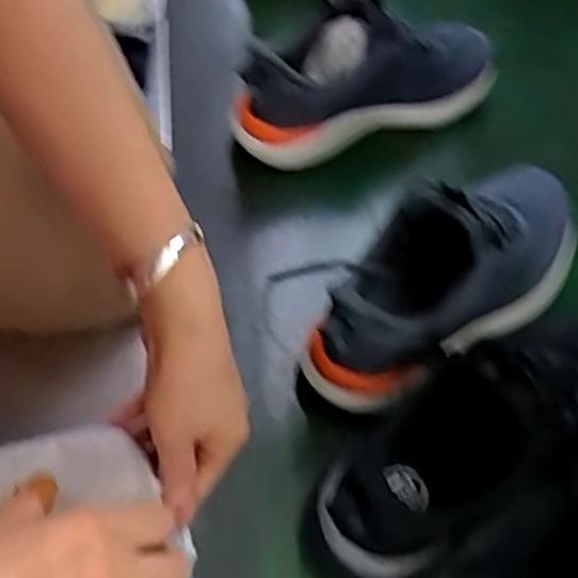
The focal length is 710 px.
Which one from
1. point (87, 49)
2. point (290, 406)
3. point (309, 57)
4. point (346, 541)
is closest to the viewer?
point (87, 49)

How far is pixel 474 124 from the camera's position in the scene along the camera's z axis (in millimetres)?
754

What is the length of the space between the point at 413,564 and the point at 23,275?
0.340 metres

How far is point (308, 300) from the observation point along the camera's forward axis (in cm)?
61.2

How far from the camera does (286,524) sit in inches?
21.34

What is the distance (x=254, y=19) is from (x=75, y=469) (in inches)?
29.31

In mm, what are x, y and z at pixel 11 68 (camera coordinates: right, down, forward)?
(-131, -104, 336)

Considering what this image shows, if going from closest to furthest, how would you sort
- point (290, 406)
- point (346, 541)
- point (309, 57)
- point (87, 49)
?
point (87, 49)
point (346, 541)
point (290, 406)
point (309, 57)

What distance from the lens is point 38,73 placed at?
33.2cm

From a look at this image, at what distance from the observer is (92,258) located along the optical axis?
1.679ft

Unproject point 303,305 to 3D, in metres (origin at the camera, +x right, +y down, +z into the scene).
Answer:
(0.012, 0.014, 0.615)

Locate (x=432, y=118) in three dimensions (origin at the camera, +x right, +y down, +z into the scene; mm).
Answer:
(155, -183, 766)

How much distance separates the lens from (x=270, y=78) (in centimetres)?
67.8

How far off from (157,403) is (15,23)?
196mm

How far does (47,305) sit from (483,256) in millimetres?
328

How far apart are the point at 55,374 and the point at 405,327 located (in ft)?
0.919

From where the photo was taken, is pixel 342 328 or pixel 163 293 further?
pixel 342 328

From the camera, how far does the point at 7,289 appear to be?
52.3cm

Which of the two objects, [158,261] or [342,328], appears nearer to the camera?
[158,261]

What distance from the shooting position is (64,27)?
0.325 m

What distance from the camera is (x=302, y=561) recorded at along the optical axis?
0.524 metres

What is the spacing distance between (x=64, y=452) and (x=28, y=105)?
7.66 inches

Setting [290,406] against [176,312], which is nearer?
[176,312]
